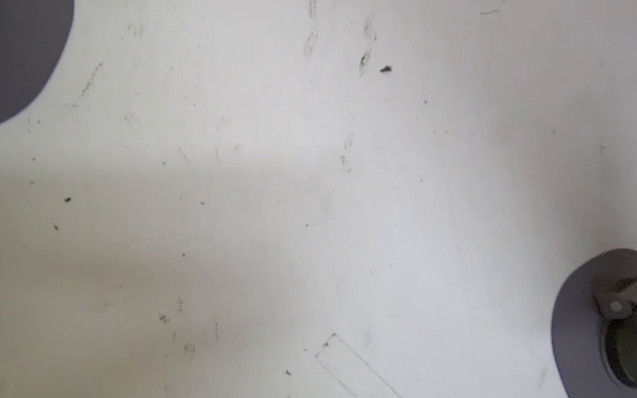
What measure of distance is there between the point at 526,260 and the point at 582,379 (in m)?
0.054

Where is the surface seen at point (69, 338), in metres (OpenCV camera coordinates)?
(-0.082, 0.043, 0.130)

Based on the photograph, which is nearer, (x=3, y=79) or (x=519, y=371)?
(x=3, y=79)

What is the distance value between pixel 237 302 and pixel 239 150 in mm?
54

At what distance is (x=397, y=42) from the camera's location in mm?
211

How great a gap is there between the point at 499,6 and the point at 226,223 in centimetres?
16.8

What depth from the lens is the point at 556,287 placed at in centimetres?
21.1

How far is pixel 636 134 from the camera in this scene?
25.4cm

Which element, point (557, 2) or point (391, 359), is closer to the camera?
point (391, 359)

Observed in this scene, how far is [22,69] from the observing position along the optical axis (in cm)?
14.7

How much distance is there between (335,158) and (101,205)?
0.300 feet

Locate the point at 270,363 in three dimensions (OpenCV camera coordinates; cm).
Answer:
(-1.7, 5.6, 15.4)

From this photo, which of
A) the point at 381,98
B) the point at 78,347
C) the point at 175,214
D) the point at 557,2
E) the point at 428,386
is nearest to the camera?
the point at 78,347

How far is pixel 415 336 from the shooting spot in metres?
0.179

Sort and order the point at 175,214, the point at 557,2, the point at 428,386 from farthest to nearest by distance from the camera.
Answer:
1. the point at 557,2
2. the point at 428,386
3. the point at 175,214

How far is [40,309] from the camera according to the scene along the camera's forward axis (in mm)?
130

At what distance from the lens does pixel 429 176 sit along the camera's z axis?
0.657 ft

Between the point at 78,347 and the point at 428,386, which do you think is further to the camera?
the point at 428,386

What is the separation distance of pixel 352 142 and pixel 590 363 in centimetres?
13.9

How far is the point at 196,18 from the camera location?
178 mm

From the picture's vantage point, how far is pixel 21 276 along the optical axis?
0.426 feet

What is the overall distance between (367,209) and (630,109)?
0.158 m

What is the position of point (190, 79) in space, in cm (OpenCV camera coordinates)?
(-4.9, -4.1, 17.0)
